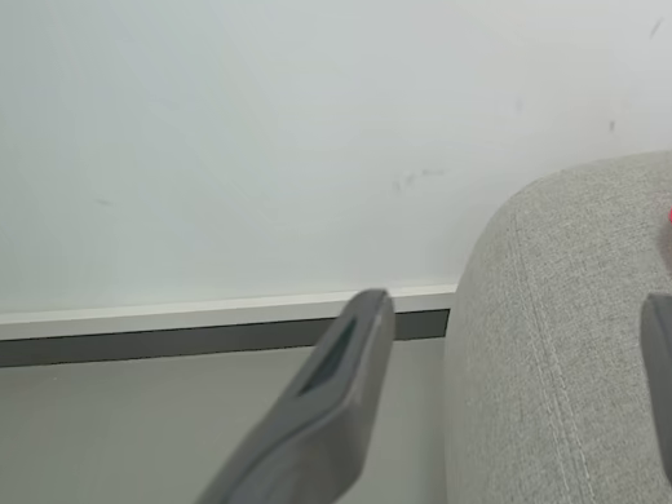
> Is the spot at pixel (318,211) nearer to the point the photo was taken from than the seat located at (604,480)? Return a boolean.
false
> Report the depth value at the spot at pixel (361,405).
Estimated at 9.1 cm.
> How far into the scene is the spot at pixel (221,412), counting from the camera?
About 68.3 cm.
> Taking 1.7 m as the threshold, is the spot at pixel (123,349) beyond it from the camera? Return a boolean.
false
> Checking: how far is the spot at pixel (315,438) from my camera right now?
About 8.3 cm.
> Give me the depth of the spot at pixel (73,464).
Its depth is about 65.9 cm.
